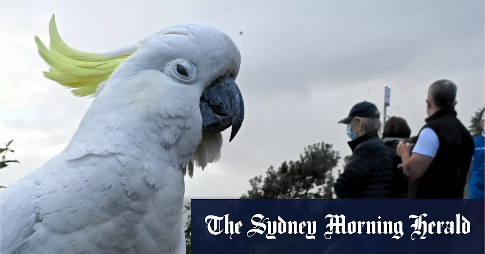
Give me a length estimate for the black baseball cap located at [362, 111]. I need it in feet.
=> 0.8 feet
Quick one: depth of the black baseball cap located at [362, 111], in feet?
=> 15.5 feet
